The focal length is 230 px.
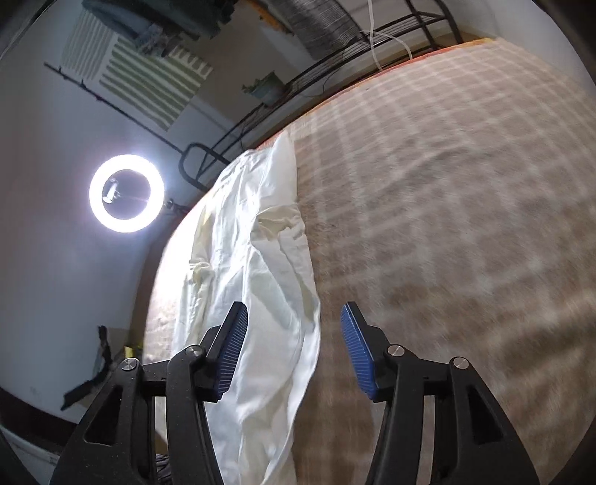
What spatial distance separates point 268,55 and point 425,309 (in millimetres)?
1436

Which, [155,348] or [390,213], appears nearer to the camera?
[390,213]

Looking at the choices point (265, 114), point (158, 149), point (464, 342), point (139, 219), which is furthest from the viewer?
point (158, 149)

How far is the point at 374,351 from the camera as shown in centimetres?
7.4

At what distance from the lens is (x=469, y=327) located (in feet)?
0.322

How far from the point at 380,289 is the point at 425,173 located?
10.4 cm

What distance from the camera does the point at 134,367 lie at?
0.061 m

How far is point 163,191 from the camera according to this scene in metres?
0.655

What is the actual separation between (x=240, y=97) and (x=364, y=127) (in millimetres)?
1319

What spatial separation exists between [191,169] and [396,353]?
5.013 feet

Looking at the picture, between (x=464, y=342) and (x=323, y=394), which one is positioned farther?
(x=323, y=394)

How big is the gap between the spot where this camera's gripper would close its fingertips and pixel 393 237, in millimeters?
91

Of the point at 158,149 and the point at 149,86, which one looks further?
the point at 158,149

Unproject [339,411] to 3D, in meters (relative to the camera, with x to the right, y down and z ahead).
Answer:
(0.032, 0.113, 0.126)

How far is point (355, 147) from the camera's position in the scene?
0.240m

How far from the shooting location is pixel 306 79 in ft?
2.657

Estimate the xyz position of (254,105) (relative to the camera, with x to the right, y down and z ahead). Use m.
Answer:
(-0.248, -0.910, 1.258)

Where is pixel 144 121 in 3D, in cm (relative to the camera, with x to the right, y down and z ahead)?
(-81.6, -68.9, 91.7)

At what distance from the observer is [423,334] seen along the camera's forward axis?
0.384 ft

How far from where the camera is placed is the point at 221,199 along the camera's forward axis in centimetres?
42.1

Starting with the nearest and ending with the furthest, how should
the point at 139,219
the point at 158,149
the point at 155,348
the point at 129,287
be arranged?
1. the point at 155,348
2. the point at 139,219
3. the point at 158,149
4. the point at 129,287

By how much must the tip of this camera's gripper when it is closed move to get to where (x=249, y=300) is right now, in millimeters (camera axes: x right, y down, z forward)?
(-45, 16, 92)

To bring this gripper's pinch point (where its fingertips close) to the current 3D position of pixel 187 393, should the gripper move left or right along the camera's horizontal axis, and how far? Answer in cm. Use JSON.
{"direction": "left", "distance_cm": 3.4}

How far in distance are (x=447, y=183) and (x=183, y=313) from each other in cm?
41.1

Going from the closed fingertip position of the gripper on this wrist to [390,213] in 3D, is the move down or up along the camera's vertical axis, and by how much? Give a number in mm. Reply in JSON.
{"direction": "up", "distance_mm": 64}

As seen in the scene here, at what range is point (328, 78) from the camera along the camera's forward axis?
1.014 metres

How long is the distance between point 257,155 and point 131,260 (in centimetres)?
260.7
